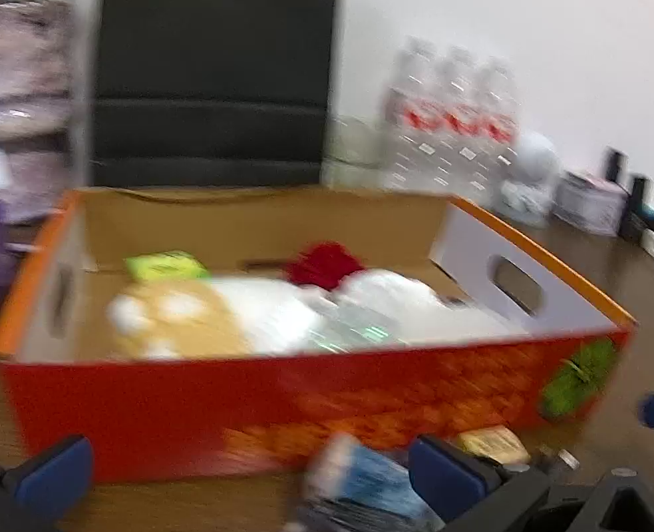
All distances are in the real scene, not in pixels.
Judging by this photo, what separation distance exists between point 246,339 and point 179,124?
1.082 feet

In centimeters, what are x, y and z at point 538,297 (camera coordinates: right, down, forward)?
(15.7, 2.0, 34.3)

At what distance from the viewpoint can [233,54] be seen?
47.4 centimetres

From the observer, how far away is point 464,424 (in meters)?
0.238

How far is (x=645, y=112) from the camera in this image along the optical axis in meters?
0.773

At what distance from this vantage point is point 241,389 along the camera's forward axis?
18.2cm

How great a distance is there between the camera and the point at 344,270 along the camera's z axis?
1.217ft

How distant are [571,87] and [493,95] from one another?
19.2 cm

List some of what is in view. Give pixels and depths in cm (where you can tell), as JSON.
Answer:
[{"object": "black paper bag", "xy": [215, 62], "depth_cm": 47.2}, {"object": "plush toy", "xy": [175, 315], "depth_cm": 22.5}, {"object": "open red-orange cardboard box", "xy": [187, 409], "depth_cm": 17.9}, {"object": "green packet", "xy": [164, 266]}, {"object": "small tan block", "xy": [490, 445]}, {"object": "blue-white packet", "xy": [360, 495], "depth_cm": 16.8}]

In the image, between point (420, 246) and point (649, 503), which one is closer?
point (649, 503)

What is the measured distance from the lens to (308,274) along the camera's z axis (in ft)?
1.186

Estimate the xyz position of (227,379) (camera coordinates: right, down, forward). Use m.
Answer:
(-0.036, 0.042, 0.177)

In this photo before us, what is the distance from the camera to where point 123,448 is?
17.9 centimetres

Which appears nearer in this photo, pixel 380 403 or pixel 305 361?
pixel 305 361

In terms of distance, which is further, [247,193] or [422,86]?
[422,86]

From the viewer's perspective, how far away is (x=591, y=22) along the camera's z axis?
0.674m

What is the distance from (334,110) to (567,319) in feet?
1.430

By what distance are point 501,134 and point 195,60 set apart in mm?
421
